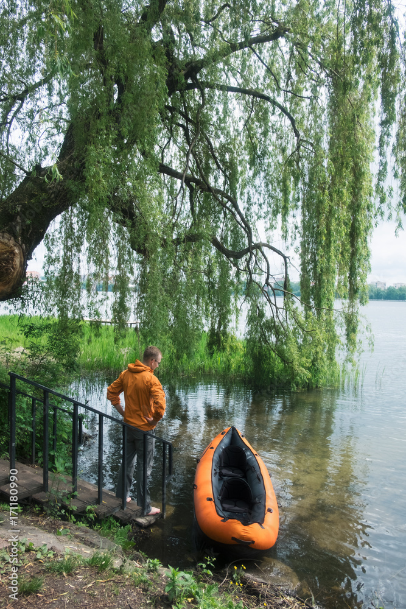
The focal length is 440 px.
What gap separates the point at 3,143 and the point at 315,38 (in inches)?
159

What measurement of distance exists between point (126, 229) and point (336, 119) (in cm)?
309

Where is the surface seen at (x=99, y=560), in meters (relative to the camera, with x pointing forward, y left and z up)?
(2.38, 0.55, -1.37)

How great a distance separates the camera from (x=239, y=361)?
9.53m

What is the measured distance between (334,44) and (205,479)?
5.29 metres

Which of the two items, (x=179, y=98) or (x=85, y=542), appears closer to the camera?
(x=85, y=542)

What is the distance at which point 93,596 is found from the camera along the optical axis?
6.94 feet

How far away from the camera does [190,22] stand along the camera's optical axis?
5.20 m

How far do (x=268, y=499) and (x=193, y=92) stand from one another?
5334mm

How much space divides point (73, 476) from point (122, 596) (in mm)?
1301

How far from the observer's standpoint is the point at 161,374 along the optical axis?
309 inches

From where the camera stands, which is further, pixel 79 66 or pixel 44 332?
pixel 44 332

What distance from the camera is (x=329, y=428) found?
804cm

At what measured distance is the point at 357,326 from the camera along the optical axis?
7434 mm

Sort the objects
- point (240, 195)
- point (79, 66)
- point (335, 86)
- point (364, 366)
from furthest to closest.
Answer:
1. point (364, 366)
2. point (240, 195)
3. point (335, 86)
4. point (79, 66)

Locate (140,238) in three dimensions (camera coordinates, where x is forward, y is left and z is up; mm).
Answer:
(4527, 633, 673)

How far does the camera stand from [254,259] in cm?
693

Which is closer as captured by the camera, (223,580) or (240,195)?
(223,580)

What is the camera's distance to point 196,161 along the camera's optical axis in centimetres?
636

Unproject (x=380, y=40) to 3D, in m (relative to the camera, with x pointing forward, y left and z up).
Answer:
(4.71, -1.88, 2.80)

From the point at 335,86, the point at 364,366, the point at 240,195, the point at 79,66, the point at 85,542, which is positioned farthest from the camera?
the point at 364,366

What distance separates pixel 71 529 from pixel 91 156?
304cm

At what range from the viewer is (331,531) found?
4.41m
